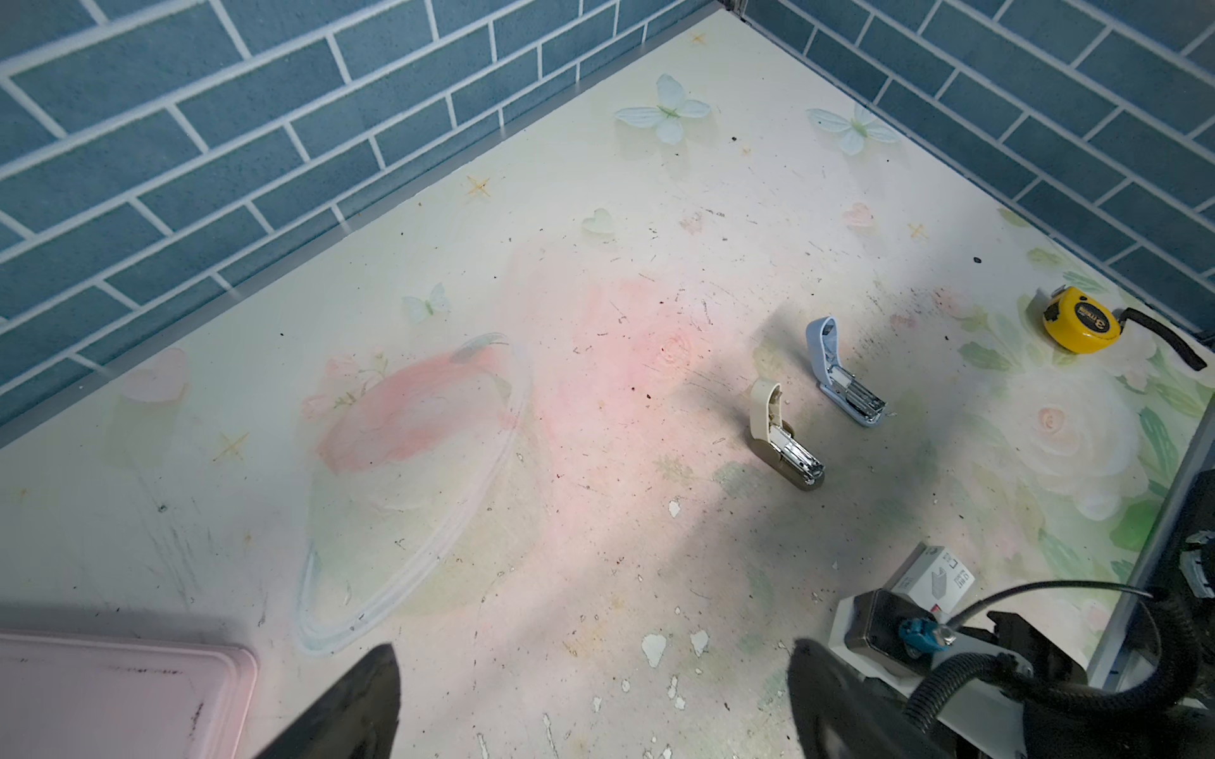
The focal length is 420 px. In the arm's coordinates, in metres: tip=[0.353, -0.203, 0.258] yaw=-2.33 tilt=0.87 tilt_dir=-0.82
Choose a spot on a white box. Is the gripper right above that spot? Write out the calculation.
White box: at (934, 577)
Going straight down, the gripper lands at: (565, 624)
Error right in the image ≈ 0.291 m
Error up in the image ≈ 0.029 m
Image right, in the arm's axes = (cos(yaw), sin(yaw)) = (cos(-2.33), sin(-2.33)) = (-0.688, -0.725)
Image up, in the arm's axes = (-sin(yaw), cos(yaw)) = (0.725, -0.688)
Move = error right × image right + error up × image up = 0.291 × (-0.688, -0.725) + 0.029 × (0.725, -0.688) = (-0.179, -0.231) m
Goal = tip + move = (0.353, -0.203) + (-0.179, -0.231) = (0.174, -0.434) m
Length of the move = √((-0.179)² + (-0.231)²) = 0.292 m
Lined up (within 0.02 m)? 0.292 ≥ 0.02, so no
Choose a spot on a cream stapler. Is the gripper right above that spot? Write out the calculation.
Cream stapler: at (783, 434)
Going straight down, the gripper lands at: (565, 624)
Error right in the image ≈ 0.184 m
Error up in the image ≈ 0.136 m
Image right, in the arm's axes = (cos(yaw), sin(yaw)) = (cos(-2.33), sin(-2.33)) = (-0.688, -0.725)
Image up, in the arm's axes = (-sin(yaw), cos(yaw)) = (0.725, -0.688)
Move = error right × image right + error up × image up = 0.184 × (-0.688, -0.725) + 0.136 × (0.725, -0.688) = (-0.028, -0.227) m
Goal = tip + move = (0.353, -0.203) + (-0.028, -0.227) = (0.325, -0.430) m
Length of the move = √((-0.028)² + (-0.227)²) = 0.229 m
Lined up (within 0.02 m)? 0.229 ≥ 0.02, so no
